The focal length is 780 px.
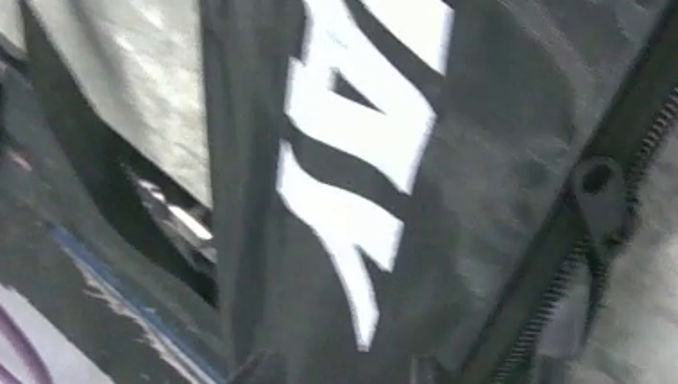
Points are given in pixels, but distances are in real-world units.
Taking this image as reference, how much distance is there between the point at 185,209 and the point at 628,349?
17.0 centimetres

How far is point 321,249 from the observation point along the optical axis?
228 millimetres

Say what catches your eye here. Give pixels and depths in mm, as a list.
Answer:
- bag (408, 77): 185 mm
- zipper (598, 184): 164 mm

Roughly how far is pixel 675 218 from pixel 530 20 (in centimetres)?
6.5

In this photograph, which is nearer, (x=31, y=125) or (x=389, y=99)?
(x=389, y=99)

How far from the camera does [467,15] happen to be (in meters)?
0.168

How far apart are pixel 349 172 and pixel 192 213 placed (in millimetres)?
106

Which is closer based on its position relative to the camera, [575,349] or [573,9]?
[573,9]

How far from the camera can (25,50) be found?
32.2 centimetres

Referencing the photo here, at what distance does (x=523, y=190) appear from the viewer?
0.172 meters

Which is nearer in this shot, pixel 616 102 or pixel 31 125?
pixel 616 102

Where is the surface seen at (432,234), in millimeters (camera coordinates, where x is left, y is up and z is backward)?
(-24, -11, -194)

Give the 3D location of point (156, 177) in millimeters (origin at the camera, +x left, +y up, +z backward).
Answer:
(69, 5, -303)

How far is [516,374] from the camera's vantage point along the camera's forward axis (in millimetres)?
188

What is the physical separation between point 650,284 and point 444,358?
2.22 inches

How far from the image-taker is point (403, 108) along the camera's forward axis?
0.189m

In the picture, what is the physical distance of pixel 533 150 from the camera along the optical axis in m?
0.168

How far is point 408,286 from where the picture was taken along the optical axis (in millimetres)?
205
